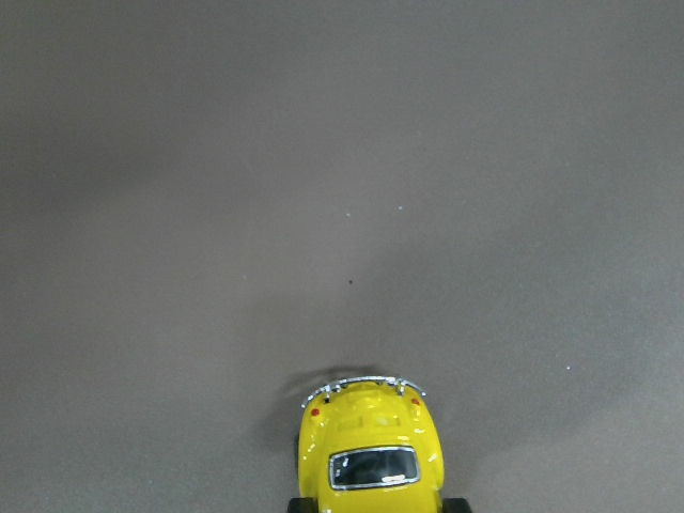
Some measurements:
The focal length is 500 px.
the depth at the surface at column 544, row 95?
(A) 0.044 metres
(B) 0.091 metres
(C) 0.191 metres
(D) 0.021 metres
(C)

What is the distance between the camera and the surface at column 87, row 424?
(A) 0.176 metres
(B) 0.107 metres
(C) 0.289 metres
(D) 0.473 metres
(A)

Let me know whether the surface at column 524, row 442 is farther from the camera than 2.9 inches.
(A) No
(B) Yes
(B)

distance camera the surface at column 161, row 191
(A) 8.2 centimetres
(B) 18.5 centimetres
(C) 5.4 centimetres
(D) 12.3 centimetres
(B)

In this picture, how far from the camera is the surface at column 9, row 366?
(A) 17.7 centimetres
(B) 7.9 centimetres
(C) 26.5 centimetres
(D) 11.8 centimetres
(A)

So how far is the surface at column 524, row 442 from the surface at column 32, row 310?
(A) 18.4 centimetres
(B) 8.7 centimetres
(A)

